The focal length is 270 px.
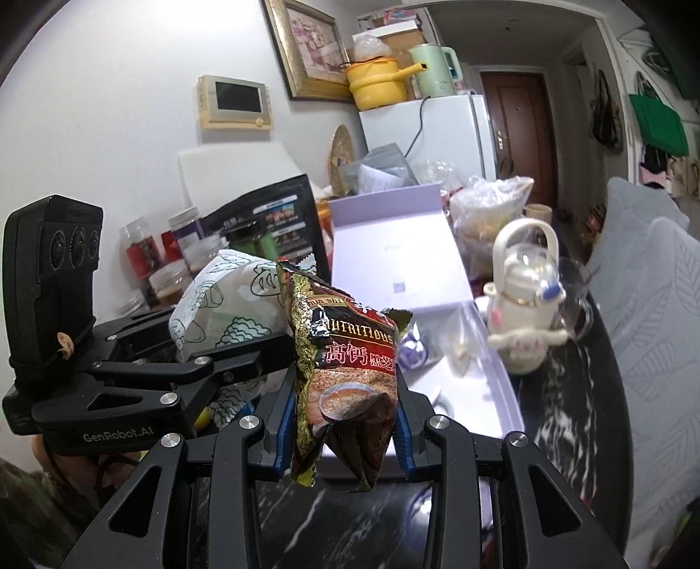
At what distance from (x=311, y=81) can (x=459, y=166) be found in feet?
2.046

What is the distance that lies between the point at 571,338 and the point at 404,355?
0.285m

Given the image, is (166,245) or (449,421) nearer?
(449,421)

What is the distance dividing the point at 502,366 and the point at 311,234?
1.267 feet

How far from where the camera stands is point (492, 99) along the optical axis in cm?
240.5

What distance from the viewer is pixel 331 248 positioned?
2.032 feet

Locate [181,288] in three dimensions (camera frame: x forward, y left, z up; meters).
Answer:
(0.310, 0.215, 0.014)

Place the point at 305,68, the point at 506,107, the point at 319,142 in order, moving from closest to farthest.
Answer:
the point at 305,68 → the point at 319,142 → the point at 506,107

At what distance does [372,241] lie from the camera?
487 mm

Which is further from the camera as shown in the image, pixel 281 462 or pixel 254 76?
pixel 254 76

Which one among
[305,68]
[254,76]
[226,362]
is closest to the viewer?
[226,362]

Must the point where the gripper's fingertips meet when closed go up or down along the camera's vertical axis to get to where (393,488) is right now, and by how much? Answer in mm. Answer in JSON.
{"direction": "down", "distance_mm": 163}

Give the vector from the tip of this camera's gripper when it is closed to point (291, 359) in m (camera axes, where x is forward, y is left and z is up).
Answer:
(0.000, 0.027, 0.007)

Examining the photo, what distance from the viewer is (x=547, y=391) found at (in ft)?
0.865

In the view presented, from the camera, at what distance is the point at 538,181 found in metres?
2.698

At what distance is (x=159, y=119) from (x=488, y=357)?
0.731 metres

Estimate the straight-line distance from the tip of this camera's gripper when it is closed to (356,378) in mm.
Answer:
45

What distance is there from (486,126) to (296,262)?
86.4 cm

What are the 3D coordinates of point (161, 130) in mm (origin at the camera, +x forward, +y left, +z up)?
(380, 380, 350)

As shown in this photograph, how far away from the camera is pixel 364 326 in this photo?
0.102 m

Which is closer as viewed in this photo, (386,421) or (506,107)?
(386,421)

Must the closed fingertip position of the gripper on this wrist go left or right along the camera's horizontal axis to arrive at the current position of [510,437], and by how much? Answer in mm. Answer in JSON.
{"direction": "right", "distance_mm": 50}

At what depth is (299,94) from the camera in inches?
26.37

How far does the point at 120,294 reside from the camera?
1.205ft

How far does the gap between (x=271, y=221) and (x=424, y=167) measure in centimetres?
51.1

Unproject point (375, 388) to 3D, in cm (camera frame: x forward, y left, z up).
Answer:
(8.6, -1.0, -2.9)

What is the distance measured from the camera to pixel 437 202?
0.481 m
